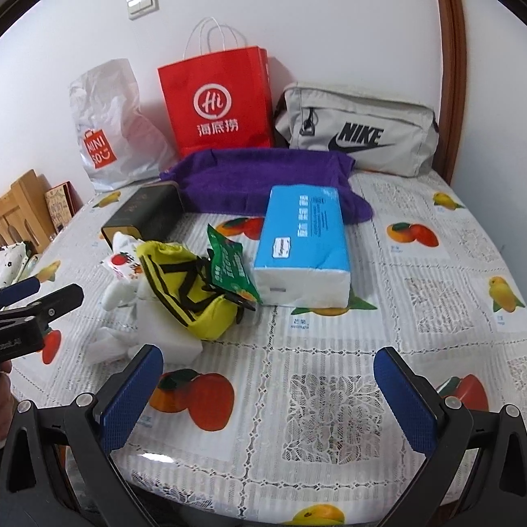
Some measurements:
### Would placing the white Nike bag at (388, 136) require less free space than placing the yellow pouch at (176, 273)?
No

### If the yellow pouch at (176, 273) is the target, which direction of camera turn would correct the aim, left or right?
Left

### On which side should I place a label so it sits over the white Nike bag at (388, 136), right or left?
Right

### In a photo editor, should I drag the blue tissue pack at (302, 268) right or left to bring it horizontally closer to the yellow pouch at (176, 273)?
Left

